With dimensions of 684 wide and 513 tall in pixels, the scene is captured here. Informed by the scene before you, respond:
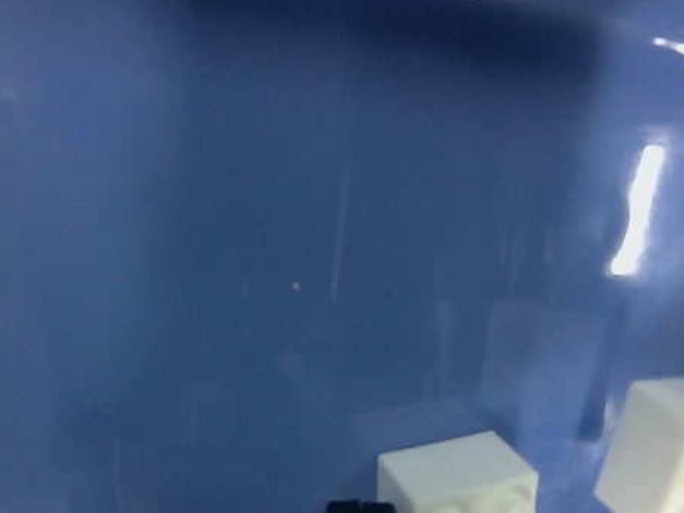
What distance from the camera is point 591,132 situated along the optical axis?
0.537 ft

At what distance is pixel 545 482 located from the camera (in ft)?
0.636

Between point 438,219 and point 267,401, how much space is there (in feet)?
0.181

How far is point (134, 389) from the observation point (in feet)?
0.456

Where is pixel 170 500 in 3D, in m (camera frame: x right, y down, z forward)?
(-0.038, 0.054, 0.149)

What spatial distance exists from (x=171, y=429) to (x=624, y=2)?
0.132 meters

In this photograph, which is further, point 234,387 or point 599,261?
point 599,261

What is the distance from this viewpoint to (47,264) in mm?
125

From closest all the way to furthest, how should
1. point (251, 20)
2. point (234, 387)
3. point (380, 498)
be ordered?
point (251, 20), point (234, 387), point (380, 498)

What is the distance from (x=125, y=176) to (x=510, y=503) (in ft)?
0.365

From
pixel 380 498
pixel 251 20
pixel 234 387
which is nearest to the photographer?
pixel 251 20

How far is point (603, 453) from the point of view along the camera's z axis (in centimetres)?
19.9

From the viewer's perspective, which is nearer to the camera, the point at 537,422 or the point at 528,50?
the point at 528,50

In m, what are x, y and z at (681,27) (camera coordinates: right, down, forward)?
(0.076, -0.051, 0.163)

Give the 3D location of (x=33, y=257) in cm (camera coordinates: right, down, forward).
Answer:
(-5.6, 0.0, 12.4)

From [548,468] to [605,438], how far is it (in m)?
0.019

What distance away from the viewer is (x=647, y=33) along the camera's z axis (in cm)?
16.0

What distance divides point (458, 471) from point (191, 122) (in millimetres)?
97

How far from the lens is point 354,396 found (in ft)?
0.527

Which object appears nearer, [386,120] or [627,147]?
[386,120]

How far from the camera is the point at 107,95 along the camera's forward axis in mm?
121

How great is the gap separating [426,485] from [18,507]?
87mm

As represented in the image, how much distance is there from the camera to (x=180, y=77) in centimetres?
12.5
